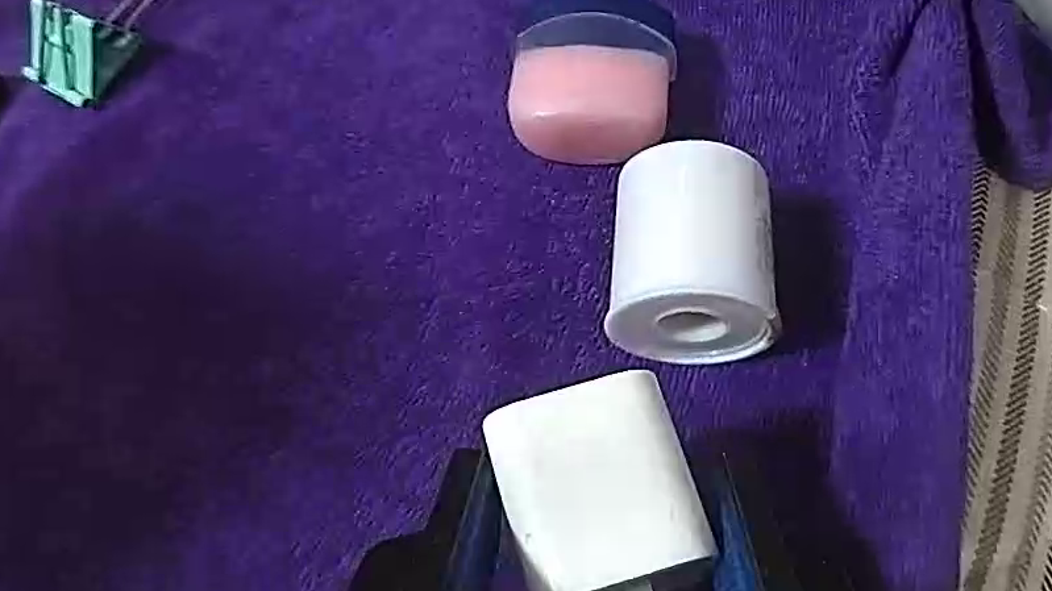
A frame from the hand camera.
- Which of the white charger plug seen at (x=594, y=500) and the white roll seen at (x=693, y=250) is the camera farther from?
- The white roll
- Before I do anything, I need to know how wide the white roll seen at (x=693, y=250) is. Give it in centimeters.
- Roughly 2.7 centimeters
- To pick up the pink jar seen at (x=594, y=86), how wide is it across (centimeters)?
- Roughly 3.4 centimeters
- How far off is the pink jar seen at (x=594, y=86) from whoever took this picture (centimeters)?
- Roughly 16.2 centimeters
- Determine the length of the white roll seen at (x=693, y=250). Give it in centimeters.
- Roughly 4.0 centimeters
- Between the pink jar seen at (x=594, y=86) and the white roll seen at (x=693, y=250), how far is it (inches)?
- Roughly 2.0 inches
